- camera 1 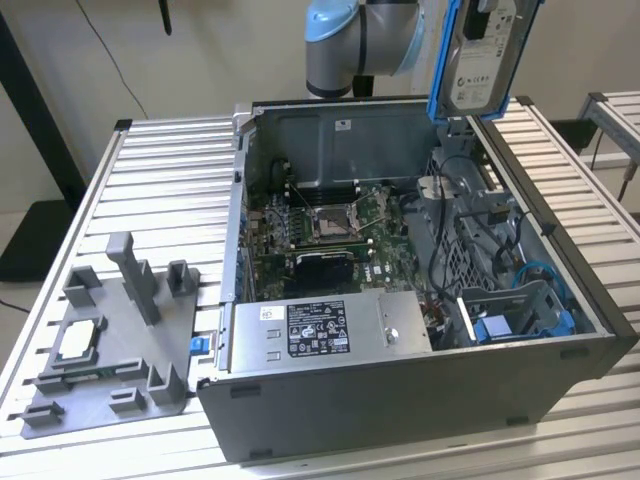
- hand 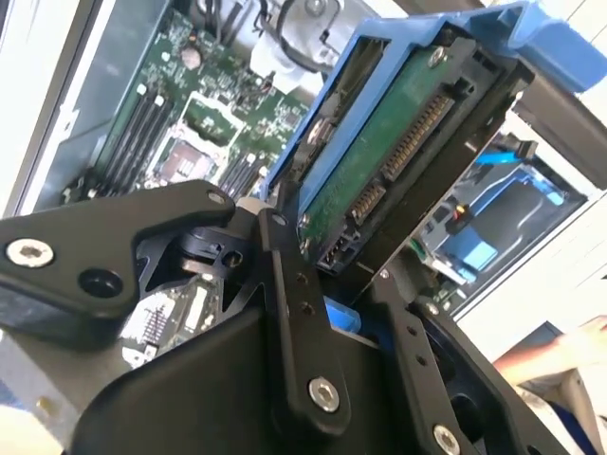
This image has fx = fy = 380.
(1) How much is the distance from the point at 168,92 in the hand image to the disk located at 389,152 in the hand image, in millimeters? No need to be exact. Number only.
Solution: 392
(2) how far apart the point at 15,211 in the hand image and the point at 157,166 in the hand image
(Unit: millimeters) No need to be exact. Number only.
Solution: 165
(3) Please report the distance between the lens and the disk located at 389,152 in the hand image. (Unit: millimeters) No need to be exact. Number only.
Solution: 104
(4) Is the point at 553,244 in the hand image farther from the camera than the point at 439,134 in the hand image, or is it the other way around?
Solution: point at 553,244 in the hand image
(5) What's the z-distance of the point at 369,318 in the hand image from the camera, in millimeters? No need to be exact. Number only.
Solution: 110
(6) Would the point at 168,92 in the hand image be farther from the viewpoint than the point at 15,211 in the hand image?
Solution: yes
